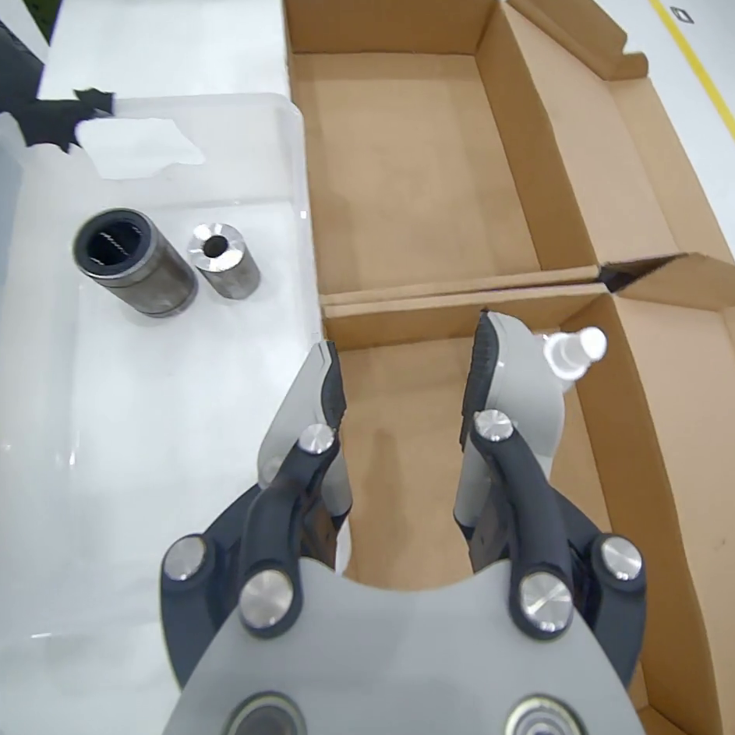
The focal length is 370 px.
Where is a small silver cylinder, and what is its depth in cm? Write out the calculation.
Location: (219, 251)
Edges: (205, 277), (244, 242)
Apparent size = √((244 - 205)² + (277 - 242)²) = 52 px
Actual size ≈ 3.6 cm
Distance = focal length · actual size / apparent size = 370 · 3.6 / 52 = 25.6 cm
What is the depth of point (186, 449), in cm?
26.6
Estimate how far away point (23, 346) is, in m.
0.247
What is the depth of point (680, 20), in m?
1.647
